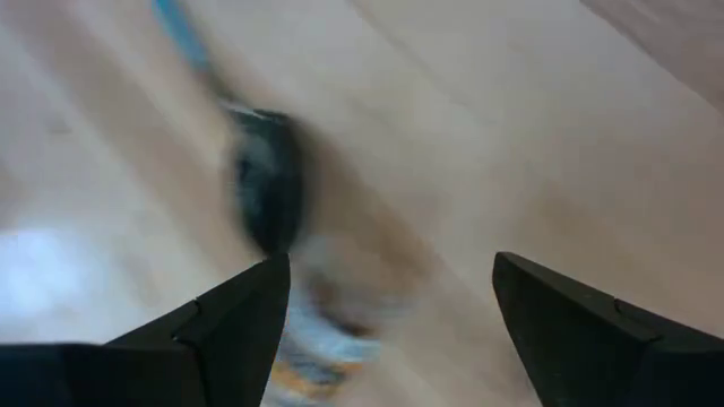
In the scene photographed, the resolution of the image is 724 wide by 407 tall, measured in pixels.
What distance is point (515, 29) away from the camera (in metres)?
0.116

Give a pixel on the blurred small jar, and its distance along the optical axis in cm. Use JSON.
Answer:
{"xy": [328, 328], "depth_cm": 15.2}

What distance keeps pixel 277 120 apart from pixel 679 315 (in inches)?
5.90

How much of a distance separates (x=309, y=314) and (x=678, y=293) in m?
0.127

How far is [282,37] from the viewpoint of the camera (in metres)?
0.145

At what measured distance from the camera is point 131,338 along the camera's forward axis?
0.058 m

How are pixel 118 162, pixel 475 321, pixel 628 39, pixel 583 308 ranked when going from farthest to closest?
pixel 118 162 > pixel 475 321 > pixel 628 39 > pixel 583 308

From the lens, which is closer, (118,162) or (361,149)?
(361,149)

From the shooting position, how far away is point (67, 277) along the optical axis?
0.210 meters

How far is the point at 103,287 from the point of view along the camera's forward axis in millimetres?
200

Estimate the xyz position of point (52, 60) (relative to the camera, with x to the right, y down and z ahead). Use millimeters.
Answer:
(-168, -79, 195)

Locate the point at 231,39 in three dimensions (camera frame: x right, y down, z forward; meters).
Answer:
(-0.056, -0.071, 0.153)

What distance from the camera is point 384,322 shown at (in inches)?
5.63

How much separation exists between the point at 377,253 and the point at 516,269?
0.191 ft

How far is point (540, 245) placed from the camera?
0.120 metres

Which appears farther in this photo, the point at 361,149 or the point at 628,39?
the point at 361,149

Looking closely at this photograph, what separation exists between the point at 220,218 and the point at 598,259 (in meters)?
0.149

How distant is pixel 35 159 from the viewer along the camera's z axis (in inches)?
8.23
